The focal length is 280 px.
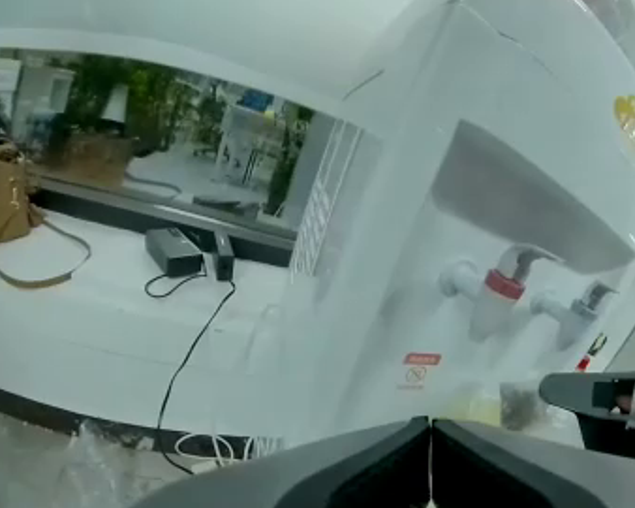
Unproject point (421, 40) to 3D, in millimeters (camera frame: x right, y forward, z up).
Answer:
(42, 118, 107)

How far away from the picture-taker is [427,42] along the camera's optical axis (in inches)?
4.30

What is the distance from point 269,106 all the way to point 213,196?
294 millimetres

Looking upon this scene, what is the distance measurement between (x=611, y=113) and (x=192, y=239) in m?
0.76

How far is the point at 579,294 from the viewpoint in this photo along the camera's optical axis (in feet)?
0.66

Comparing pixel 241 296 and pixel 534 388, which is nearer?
pixel 534 388

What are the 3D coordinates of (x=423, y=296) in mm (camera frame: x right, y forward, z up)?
(73, 187, -29)

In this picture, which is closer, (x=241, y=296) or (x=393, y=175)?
(x=393, y=175)

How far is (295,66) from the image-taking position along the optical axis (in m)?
0.66

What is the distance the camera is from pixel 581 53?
9.5cm

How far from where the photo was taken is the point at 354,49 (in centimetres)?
64.3

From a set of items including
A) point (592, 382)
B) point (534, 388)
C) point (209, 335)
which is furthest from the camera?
point (209, 335)

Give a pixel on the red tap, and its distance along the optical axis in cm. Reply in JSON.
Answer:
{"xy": [502, 285], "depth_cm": 13.5}

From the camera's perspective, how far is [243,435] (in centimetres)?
58.2

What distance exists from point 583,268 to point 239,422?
66.1cm

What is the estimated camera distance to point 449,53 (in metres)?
0.10

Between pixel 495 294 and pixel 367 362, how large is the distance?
4.26 inches

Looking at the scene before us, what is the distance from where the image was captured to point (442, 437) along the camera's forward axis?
0.263ft
